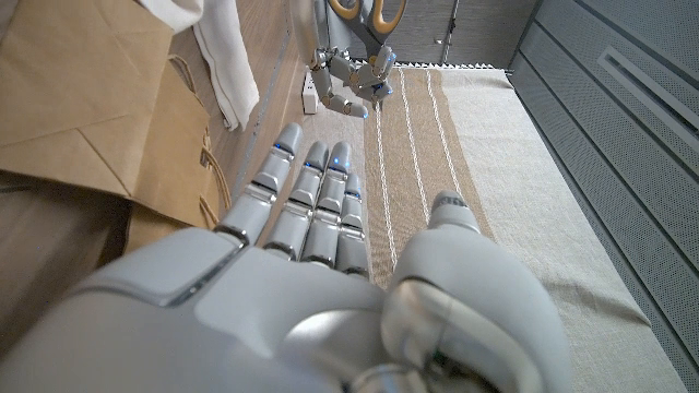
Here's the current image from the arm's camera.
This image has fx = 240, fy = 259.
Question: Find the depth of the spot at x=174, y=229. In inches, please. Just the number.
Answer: 8.3

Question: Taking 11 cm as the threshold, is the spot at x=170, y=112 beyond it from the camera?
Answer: Yes

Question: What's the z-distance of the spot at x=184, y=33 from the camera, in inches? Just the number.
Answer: 9.6

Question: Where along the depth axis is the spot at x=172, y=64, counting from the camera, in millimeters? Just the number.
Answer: 227

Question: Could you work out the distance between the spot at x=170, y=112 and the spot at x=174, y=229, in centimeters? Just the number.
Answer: 9.1

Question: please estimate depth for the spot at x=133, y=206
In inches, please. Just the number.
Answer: 6.8

